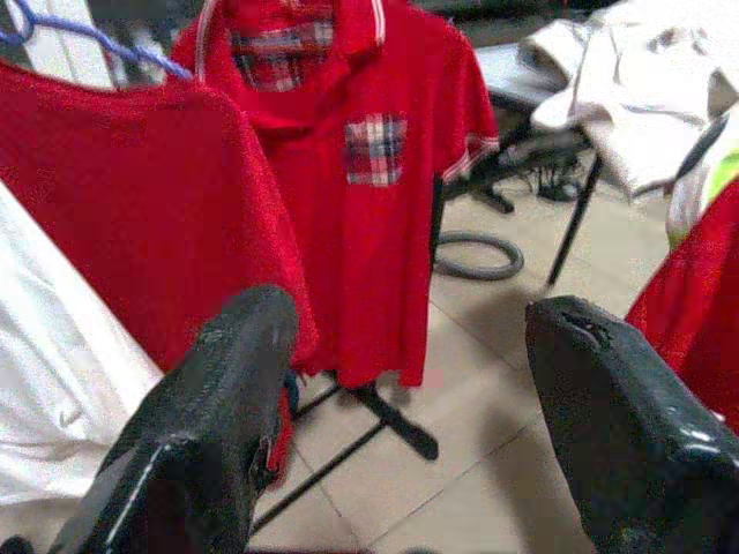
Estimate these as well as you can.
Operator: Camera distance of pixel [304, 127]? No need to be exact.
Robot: 24in
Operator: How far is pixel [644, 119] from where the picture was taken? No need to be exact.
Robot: 20in
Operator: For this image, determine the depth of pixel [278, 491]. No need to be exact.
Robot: 35in
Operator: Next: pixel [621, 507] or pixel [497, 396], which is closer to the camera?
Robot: pixel [621, 507]
